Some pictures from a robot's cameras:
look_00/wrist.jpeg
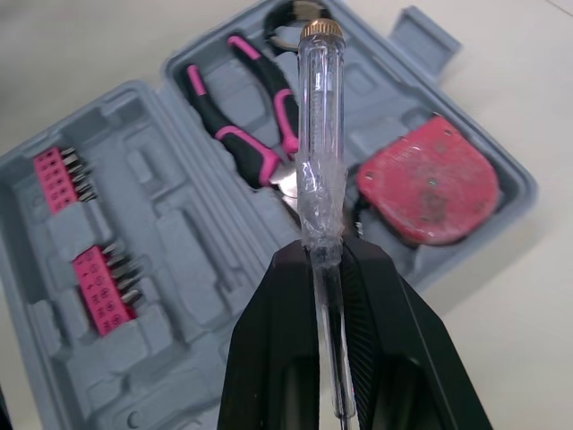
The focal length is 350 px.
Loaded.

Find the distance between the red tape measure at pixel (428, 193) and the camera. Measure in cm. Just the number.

16.5

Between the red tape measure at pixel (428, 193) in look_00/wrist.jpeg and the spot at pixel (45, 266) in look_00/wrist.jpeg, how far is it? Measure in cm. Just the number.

21.2

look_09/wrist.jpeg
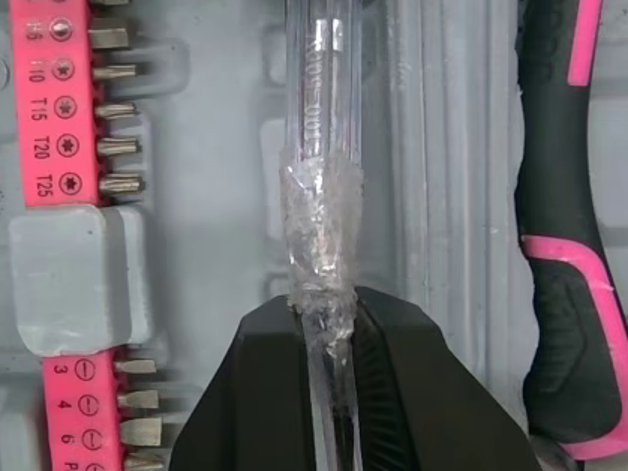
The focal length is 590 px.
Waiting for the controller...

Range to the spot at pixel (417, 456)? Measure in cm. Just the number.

6.1

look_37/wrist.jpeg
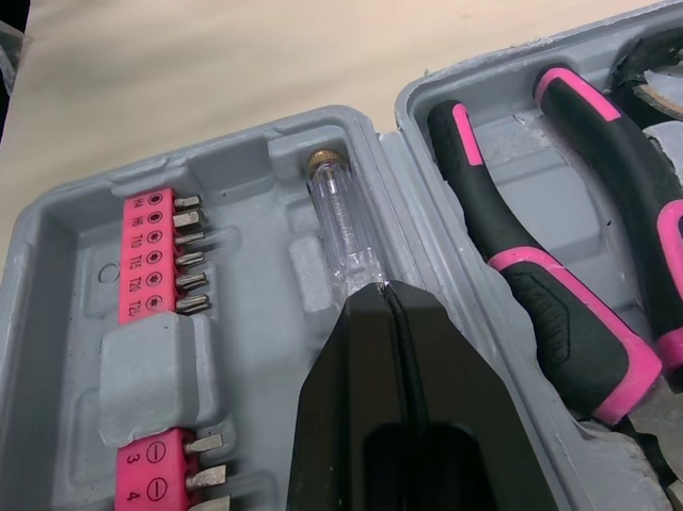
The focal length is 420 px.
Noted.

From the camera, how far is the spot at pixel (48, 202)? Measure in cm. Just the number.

13.8

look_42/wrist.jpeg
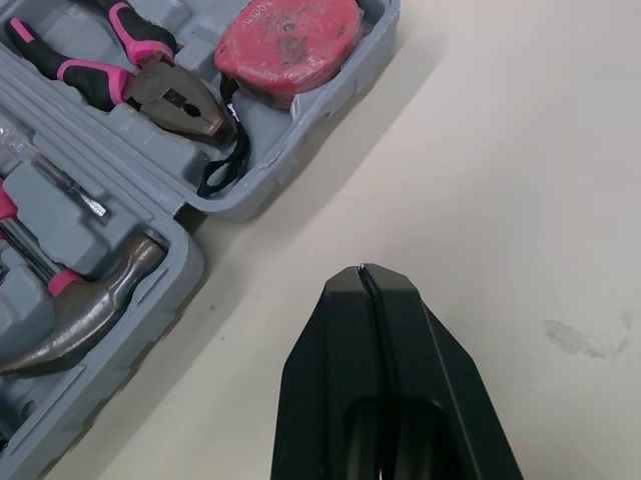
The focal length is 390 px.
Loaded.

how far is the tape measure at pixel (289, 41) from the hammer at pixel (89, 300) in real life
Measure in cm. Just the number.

12.7

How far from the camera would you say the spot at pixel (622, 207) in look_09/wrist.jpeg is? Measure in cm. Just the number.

11.9

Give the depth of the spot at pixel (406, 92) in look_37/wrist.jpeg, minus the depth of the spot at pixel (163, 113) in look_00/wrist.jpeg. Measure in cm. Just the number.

-7.4

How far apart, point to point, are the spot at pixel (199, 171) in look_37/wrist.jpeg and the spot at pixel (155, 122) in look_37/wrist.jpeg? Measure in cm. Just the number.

6.0

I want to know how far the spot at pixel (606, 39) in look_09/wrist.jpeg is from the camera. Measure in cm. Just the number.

11.8

